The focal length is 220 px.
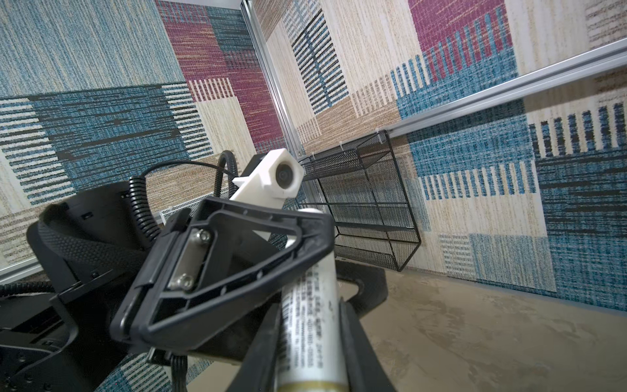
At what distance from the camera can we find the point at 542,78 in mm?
325

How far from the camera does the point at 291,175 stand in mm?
196

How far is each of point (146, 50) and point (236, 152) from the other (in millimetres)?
347

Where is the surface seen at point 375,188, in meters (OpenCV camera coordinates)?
(0.193, -0.013, 0.659)

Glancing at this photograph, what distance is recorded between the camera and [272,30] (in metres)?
0.752

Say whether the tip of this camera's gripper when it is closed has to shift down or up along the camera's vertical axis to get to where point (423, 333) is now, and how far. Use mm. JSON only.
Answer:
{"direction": "down", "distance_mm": 214}

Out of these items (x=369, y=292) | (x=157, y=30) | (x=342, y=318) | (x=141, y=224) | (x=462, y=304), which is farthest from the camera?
(x=157, y=30)

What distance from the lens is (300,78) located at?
2.395 feet

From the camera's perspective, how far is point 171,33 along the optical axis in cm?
65.4

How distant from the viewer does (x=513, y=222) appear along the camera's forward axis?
0.452 meters

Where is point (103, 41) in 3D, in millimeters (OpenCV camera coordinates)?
(-524, -359, 558)

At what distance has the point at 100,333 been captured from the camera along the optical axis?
0.162 m

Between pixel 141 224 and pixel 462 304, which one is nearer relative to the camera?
pixel 141 224

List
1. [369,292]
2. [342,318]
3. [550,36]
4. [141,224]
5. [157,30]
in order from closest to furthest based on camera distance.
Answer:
[342,318] → [369,292] → [141,224] → [550,36] → [157,30]

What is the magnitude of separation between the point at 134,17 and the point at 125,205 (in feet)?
2.369

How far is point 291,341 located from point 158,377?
75.4 cm

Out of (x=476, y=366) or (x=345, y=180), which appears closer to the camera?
(x=476, y=366)

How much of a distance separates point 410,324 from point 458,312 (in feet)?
0.322

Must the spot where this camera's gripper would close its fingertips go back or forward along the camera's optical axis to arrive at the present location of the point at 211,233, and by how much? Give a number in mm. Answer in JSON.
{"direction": "forward", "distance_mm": 19}

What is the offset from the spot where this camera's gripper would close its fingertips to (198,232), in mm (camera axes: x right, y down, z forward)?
(-55, -32, 16)

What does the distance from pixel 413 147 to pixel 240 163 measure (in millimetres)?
532

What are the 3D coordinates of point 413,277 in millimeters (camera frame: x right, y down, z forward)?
(286, 218, 609)

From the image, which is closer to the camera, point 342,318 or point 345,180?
point 342,318

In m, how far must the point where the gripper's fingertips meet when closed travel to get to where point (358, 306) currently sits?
0.033

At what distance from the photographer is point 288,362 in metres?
0.064

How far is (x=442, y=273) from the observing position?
0.596m

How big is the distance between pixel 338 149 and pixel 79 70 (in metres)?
0.679
